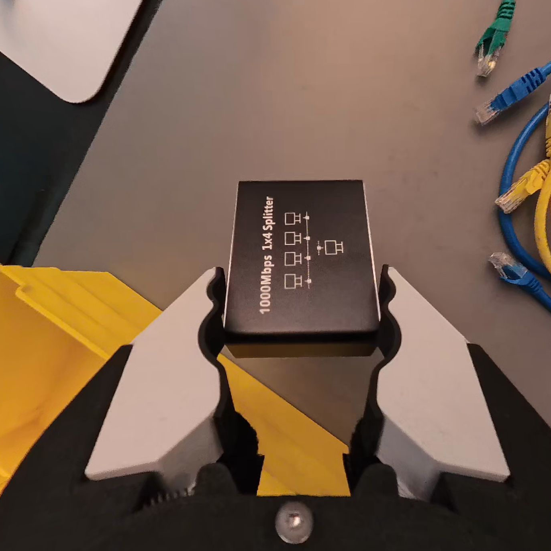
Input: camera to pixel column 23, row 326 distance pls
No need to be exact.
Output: The depth is 27 cm.
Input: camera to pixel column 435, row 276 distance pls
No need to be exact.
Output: The depth is 23 cm.
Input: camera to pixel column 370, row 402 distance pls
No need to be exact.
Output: The depth is 7 cm.
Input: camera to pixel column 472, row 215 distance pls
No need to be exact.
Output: The depth is 22 cm.
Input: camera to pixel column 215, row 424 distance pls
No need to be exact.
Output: The depth is 7 cm.
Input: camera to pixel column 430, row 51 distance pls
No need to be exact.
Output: The depth is 22 cm.
